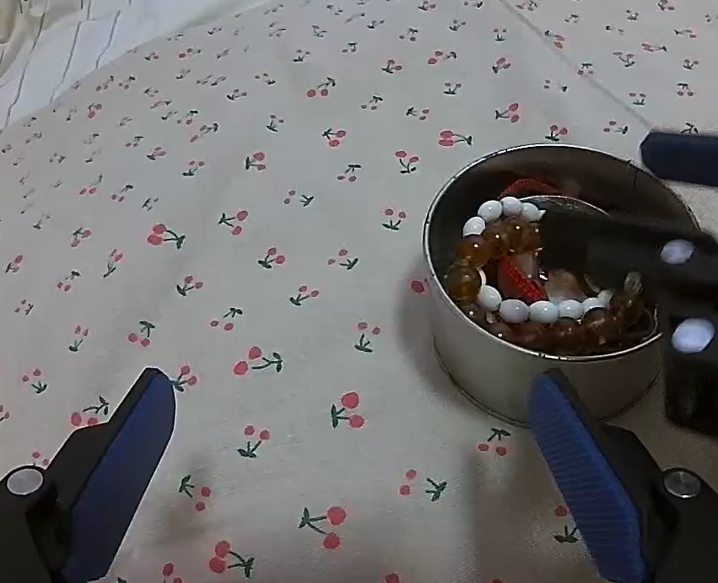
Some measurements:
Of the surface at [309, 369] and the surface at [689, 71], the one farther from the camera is the surface at [689, 71].
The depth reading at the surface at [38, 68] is 43.7cm.
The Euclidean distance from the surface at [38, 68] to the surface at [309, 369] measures 47.7cm.
